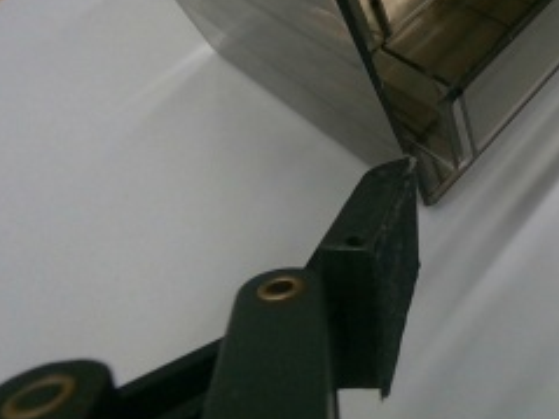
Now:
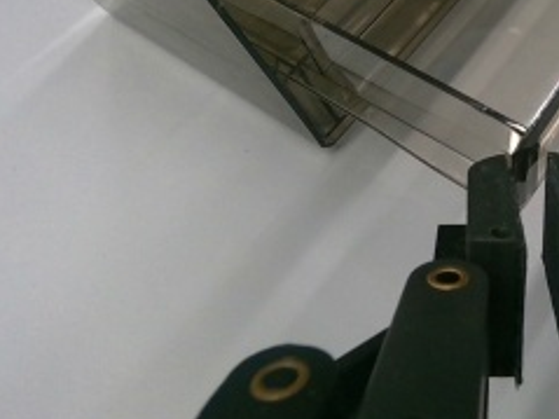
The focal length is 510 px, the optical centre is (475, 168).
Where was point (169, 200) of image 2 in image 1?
[272, 242]
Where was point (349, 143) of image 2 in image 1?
[448, 204]
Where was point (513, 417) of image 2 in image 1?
out of view
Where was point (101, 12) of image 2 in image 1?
[209, 49]
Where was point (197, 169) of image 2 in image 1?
[300, 215]
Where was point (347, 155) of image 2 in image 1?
[446, 215]
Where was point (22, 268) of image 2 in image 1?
[130, 295]
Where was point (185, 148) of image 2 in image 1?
[288, 192]
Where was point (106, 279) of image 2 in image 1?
[210, 316]
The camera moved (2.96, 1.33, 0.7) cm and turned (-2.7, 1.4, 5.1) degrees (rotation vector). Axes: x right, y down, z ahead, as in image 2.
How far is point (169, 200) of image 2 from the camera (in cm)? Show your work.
Same point in image 1: (272, 242)
Lens distortion: small
Without the rotation = (272, 242) rotated by (2.7, -1.4, -5.1) degrees = (265, 237)
Shift in x = 265 − 169 = 96 px
Pixels from centre = 265 − 475 = -210 px
Depth = (focal length × move right − pixels from centre × move ahead) ÷ shift = (510 × 2.96 − (-210) × 0.7) ÷ 96 = (1509.6 − (-147)) ÷ 96 = 1656.6 ÷ 96 = 17.3 cm
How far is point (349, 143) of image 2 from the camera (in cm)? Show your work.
Same point in image 1: (448, 204)
Lens distortion: small
Without the rotation = (448, 204) rotated by (2.7, -1.4, -5.1) degrees = (438, 183)
Shift in x = 438 − 349 = 89 px
Pixels from centre = 438 − 475 = -37 px
Depth = (focal length × move right − pixels from centre × move ahead) ÷ shift = (510 × 2.96 − (-37) × 0.7) ÷ 89 = (1509.6 − (-25.9)) ÷ 89 = 1535.5 ÷ 89 = 17.3 cm
